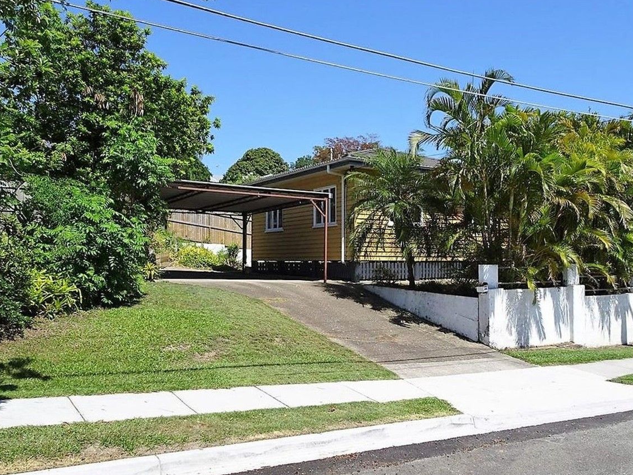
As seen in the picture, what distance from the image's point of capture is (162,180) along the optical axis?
13575mm

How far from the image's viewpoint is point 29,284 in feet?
34.0

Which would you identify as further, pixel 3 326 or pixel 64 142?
pixel 64 142

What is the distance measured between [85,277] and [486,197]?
28.3 feet

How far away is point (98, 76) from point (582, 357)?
13671 mm

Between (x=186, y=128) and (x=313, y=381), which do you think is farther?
(x=186, y=128)

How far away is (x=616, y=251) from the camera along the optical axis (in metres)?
15.0

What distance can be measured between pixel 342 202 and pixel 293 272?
4287 mm

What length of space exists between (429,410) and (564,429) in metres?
1.72

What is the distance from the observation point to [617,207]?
14.1 meters

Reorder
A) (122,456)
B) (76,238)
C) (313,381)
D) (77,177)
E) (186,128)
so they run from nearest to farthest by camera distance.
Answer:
(122,456) → (313,381) → (76,238) → (77,177) → (186,128)

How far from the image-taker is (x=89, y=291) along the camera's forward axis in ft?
38.5

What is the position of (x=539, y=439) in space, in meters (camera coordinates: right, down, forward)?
(2.66, 2.40, 7.16)

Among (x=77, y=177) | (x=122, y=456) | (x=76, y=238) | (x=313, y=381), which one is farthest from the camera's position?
(x=77, y=177)

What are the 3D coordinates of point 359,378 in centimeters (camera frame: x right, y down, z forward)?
(69, 225, 971)

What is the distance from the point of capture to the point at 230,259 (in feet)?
103

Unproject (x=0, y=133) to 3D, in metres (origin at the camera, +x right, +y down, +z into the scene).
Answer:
(-5.10, -1.68, 10.11)

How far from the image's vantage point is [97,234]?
11.5 meters

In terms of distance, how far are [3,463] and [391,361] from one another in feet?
23.7

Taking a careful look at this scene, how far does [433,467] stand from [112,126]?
390 inches

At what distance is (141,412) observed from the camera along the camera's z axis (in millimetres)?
7104

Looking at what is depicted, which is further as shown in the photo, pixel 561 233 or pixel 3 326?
pixel 561 233

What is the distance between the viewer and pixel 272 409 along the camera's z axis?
754cm
